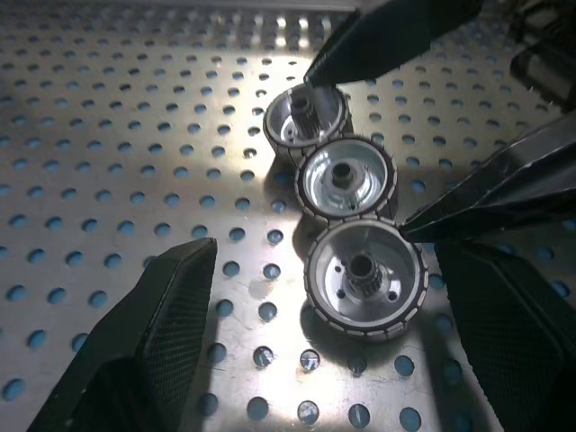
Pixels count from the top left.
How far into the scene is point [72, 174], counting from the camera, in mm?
The distance from the camera to point [72, 174] is 157 mm.
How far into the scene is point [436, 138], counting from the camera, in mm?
The distance from the camera to point [436, 138] is 169 mm.
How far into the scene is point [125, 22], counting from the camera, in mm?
The distance from the camera to point [125, 22] is 236 mm.
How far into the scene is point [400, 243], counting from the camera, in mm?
The distance from the camera to point [400, 243] is 110 mm.
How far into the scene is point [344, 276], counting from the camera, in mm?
The distance from the camera to point [344, 276] is 115 mm.
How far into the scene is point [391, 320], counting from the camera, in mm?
The distance from the camera to point [391, 320] is 103 mm.
